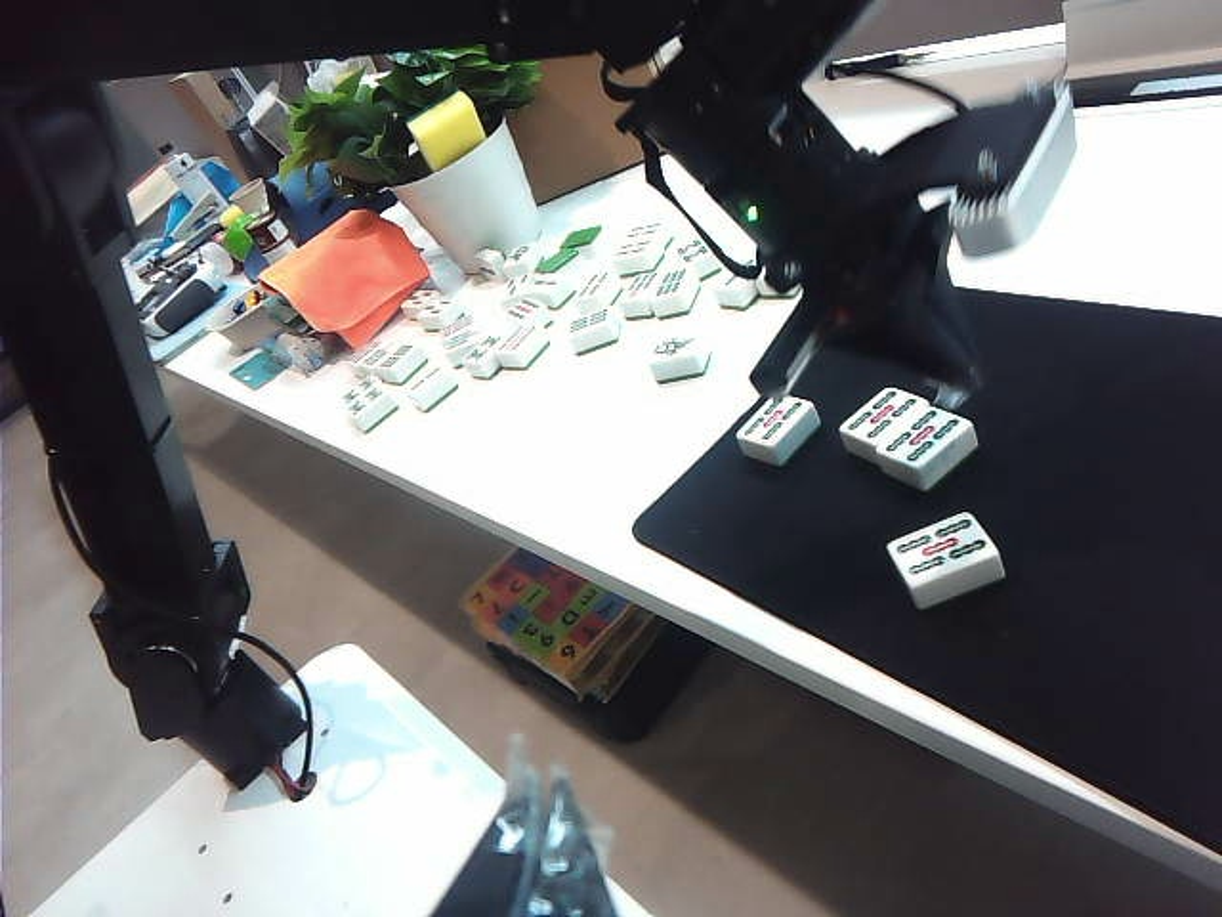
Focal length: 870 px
The span of the orange cloth @ (356, 270) from edge to edge is one hundred fifty-four millimetres.
The distance between the lens and the potted plant @ (478, 207) is nine hundred sixty-three millimetres.
In this image, the depth of the orange cloth @ (356, 270) is roughly one thousand five millimetres.
